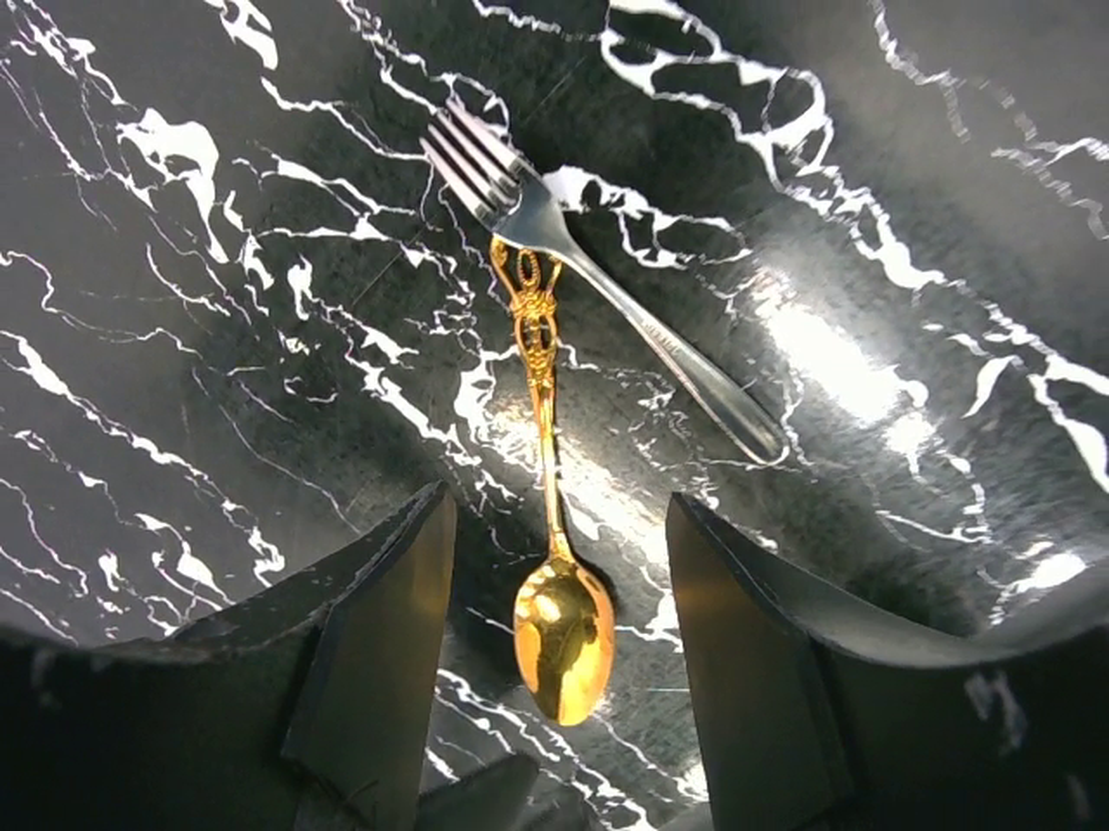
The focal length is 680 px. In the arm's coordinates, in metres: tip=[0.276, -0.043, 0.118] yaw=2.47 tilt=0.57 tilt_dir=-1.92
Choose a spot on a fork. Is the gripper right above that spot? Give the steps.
Fork: at (487, 173)
Going straight down, the gripper lands at: (614, 379)
Offset right in the image ≈ -0.044 m
Offset up in the image ≈ 0.071 m
Image right, in the arm's axes = (cos(yaw), sin(yaw)) = (cos(2.47), sin(2.47)) = (-0.783, 0.622)
Image up, in the arm's axes = (-sin(yaw), cos(yaw)) = (-0.622, -0.783)
Move = offset right · image right + offset up · image up = -0.044 · (-0.783, 0.622) + 0.071 · (-0.622, -0.783) = (-0.010, -0.083) m
Target = tip + move = (0.276, -0.043) + (-0.010, -0.083) = (0.266, -0.126) m
Length of the move = √((-0.010)² + (-0.083)²) = 0.084 m
Lined up (within 0.02 m)? 0.084 ≥ 0.02, so no
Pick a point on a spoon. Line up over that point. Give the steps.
Spoon: at (564, 622)
Going straight down, the gripper lands at: (614, 379)
Offset right in the image ≈ -0.016 m
Offset up in the image ≈ -0.096 m
Image right, in the arm's axes = (cos(yaw), sin(yaw)) = (cos(2.47), sin(2.47)) = (-0.783, 0.622)
Image up, in the arm's axes = (-sin(yaw), cos(yaw)) = (-0.622, -0.783)
Move = offset right · image right + offset up · image up = -0.016 · (-0.783, 0.622) + (-0.096) · (-0.622, -0.783) = (0.072, 0.065) m
Target = tip + move = (0.276, -0.043) + (0.072, 0.065) = (0.348, 0.022) m
Length of the move = √(0.072² + 0.065²) = 0.097 m
Already lined up (within 0.02 m)? 0.097 ≥ 0.02, so no
